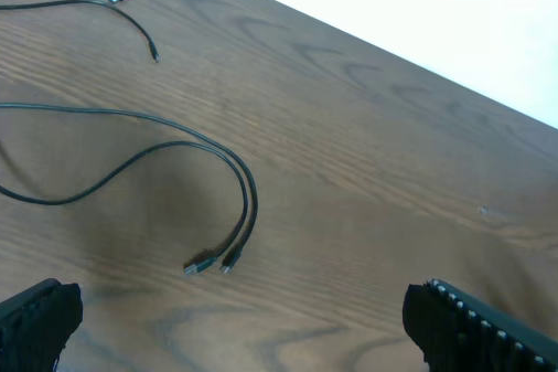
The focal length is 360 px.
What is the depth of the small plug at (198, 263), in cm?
37.0
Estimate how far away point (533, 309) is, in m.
0.53
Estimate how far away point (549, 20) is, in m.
0.62
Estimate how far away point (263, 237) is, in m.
0.42
